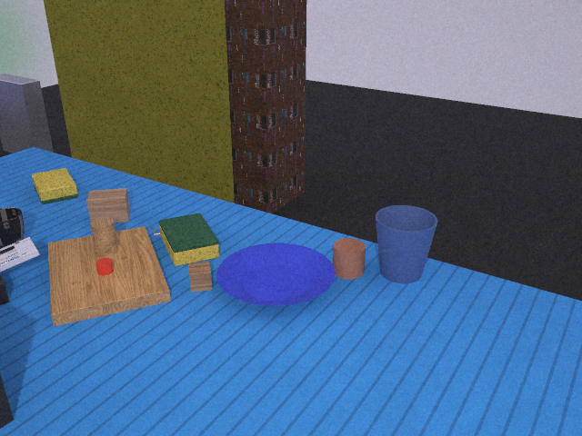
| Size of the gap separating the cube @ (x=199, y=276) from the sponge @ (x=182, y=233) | 4cm |
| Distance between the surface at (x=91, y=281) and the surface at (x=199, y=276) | 14cm |
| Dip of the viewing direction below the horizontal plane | 26 degrees |
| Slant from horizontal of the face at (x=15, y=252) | 9 degrees |
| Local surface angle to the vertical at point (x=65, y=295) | 90 degrees |
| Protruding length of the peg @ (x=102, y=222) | 5cm |
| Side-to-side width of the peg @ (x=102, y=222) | 3cm |
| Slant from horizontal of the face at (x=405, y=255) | 82 degrees |
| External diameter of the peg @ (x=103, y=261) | 2cm |
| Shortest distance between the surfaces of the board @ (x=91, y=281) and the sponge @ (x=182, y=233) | 2cm |
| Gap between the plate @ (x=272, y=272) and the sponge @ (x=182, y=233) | 3cm |
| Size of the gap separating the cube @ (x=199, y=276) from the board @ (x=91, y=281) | 3cm |
